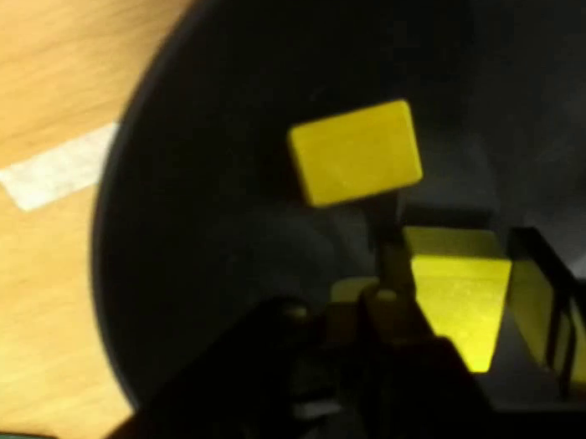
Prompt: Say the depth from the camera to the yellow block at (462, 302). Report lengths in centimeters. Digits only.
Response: 15.2

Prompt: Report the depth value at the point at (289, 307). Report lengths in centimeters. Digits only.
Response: 11.8

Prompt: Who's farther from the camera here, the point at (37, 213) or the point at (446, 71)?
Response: point at (37, 213)

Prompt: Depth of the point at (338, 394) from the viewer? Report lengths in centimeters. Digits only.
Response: 12.0

